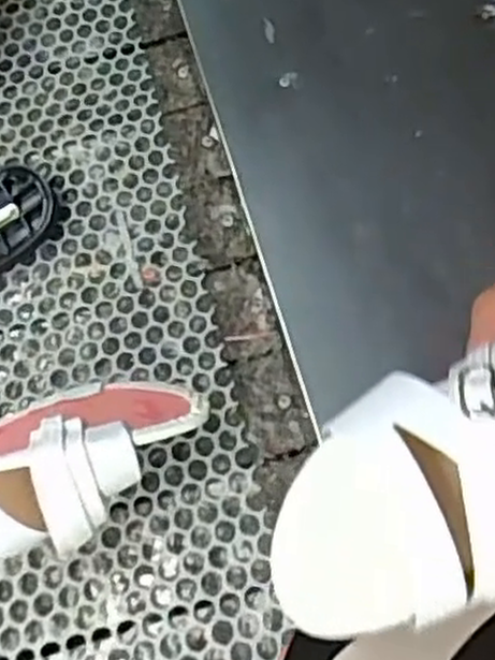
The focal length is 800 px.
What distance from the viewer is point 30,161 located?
59.1 centimetres

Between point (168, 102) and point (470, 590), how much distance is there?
1.286 ft

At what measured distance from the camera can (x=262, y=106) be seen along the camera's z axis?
1.876ft

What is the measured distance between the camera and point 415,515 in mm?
378

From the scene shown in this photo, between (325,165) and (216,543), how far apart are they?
0.847 feet

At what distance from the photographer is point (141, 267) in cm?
56.6

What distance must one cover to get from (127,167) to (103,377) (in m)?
0.15

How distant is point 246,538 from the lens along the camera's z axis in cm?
52.4

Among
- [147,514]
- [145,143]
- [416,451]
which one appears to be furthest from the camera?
[145,143]

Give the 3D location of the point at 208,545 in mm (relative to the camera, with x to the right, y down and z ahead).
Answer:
(-24, 127, 525)

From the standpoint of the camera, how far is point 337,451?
0.39 meters

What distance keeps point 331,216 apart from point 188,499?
8.17 inches

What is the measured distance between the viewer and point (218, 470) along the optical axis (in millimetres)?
533

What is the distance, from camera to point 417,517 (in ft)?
1.24

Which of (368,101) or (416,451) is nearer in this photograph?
(416,451)

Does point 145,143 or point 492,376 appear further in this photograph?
point 145,143

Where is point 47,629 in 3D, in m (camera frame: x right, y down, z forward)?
(-0.119, 0.172, 0.518)

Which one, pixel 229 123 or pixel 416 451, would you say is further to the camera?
pixel 229 123

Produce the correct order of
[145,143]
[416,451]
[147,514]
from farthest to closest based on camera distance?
[145,143] > [147,514] > [416,451]

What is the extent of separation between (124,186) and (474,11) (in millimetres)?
297

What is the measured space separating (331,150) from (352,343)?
0.14 meters

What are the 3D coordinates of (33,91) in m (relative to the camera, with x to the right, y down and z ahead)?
(-0.170, -0.188, 0.605)

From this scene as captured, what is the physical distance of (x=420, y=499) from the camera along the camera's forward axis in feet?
1.24
